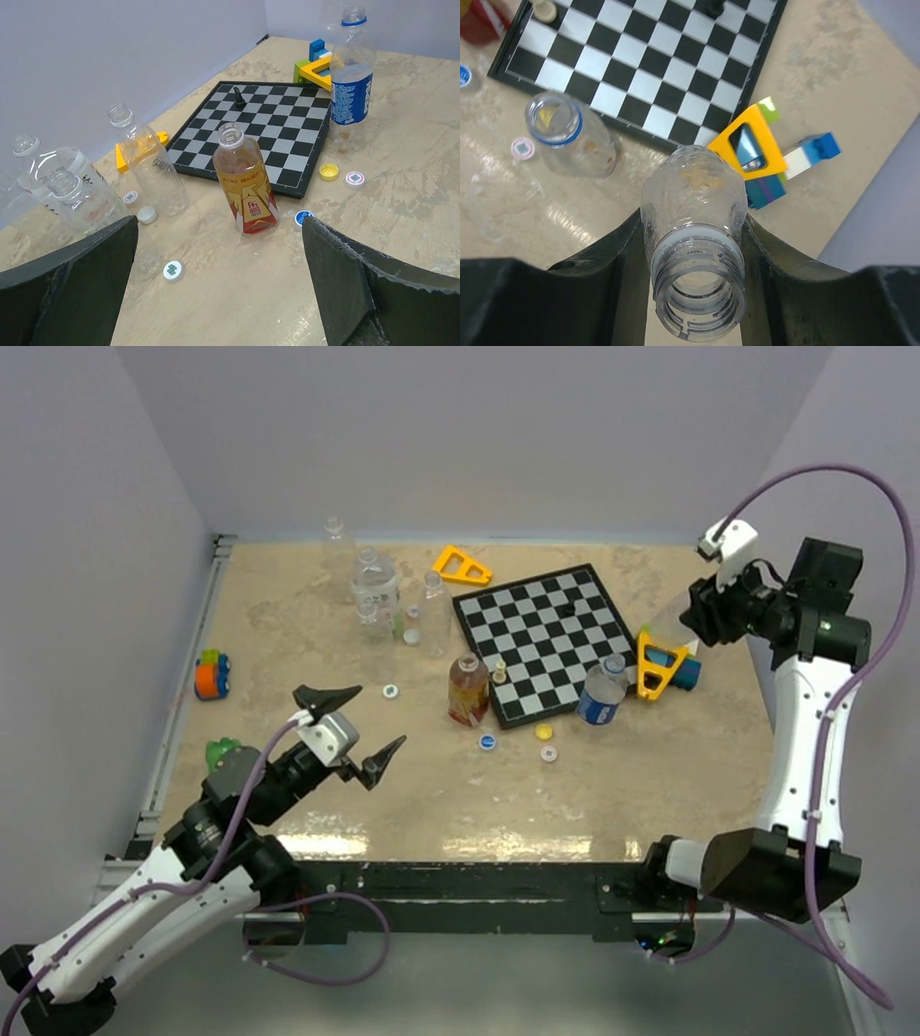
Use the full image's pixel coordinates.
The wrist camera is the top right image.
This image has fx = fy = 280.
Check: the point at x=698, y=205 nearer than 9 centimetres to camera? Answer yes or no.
No
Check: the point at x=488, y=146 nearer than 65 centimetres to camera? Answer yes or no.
Yes
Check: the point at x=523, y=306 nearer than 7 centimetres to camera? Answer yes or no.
Yes
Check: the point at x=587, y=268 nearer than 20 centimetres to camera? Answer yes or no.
Yes
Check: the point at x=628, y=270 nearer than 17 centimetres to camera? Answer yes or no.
Yes
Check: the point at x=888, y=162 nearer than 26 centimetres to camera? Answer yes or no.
No
